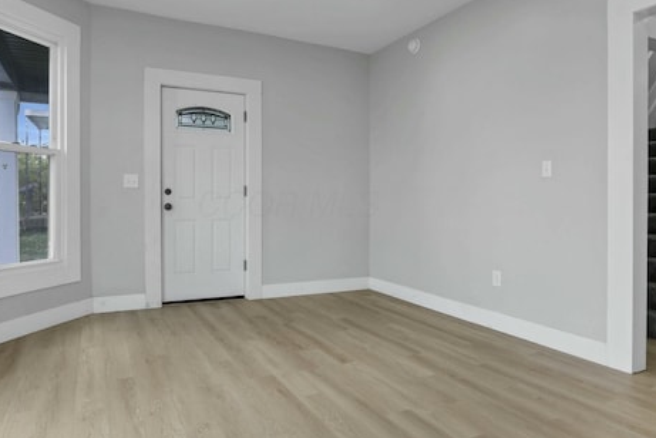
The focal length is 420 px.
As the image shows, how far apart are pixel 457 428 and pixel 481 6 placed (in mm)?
3077

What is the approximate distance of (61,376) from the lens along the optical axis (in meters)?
2.27

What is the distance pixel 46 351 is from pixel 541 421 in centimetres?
284

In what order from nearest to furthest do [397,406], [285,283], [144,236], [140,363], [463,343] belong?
1. [397,406]
2. [140,363]
3. [463,343]
4. [144,236]
5. [285,283]

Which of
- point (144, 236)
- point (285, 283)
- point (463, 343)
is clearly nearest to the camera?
point (463, 343)

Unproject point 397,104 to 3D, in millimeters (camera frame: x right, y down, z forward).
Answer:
(696, -1180, 4364)

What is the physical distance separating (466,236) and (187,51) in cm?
299

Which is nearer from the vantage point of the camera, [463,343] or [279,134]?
[463,343]

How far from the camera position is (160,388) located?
218 centimetres

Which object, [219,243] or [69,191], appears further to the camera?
[219,243]

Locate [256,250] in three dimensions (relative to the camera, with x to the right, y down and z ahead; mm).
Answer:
(-723, 315, 4160)

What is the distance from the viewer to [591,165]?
2769mm

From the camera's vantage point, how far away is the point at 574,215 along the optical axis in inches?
113

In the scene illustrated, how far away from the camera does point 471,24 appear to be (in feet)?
11.5

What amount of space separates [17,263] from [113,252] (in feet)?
2.48

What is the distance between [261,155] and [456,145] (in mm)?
1815

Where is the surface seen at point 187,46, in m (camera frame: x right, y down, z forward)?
(-1.32, -1.61, 3.75)

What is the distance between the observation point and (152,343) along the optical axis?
2.84 m

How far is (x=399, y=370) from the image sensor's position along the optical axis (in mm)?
2549

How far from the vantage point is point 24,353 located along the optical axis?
256 centimetres

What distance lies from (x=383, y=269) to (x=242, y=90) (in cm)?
237

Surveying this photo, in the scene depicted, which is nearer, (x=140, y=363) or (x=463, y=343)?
(x=140, y=363)

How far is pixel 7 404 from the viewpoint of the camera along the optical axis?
1927mm
